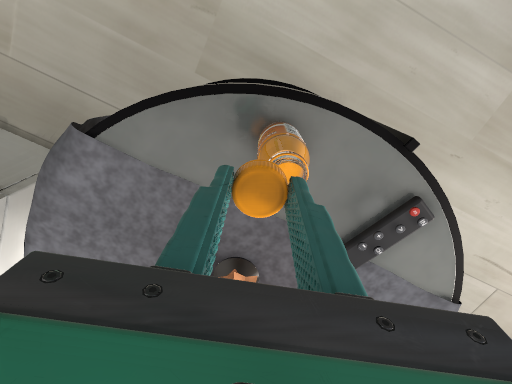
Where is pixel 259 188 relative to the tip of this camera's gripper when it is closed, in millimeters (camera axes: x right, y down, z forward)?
(-1, 2, -12)

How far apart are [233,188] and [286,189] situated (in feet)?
0.12

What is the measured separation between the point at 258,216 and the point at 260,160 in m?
0.04

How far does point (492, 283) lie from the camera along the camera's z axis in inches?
41.33

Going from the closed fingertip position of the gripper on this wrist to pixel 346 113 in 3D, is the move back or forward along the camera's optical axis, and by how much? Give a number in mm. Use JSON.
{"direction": "forward", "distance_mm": 164}

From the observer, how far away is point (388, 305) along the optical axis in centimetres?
7.8

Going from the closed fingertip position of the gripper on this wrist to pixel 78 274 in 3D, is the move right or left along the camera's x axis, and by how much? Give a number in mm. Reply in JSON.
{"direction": "left", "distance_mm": 47}

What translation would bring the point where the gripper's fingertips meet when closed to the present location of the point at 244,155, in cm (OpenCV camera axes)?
(-1.9, -4.7, 18.9)

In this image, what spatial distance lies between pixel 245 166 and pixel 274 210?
0.122ft

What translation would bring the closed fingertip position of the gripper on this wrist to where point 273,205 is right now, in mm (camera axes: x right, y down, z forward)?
(9, 14, -7)

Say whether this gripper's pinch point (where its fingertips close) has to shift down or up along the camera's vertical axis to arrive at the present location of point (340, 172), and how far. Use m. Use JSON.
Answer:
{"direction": "up", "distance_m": 0.023}

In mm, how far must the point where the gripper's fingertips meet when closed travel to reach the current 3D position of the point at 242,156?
197

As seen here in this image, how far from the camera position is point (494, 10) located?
720 mm

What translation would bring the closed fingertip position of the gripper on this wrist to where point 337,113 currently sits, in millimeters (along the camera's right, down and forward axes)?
(103, -98, 164)

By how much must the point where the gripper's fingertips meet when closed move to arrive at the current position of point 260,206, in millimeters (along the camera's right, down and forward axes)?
(0, 14, -7)

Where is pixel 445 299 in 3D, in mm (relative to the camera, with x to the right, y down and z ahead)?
(325, 184, 489)

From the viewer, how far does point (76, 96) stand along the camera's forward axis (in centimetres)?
82.4

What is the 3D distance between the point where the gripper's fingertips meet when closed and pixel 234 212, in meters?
0.23

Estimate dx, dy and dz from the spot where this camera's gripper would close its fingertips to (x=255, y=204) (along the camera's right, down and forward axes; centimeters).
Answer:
(-0.3, 1.3, -0.8)

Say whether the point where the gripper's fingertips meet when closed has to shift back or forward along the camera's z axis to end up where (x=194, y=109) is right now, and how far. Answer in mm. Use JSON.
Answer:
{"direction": "forward", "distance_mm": 167}
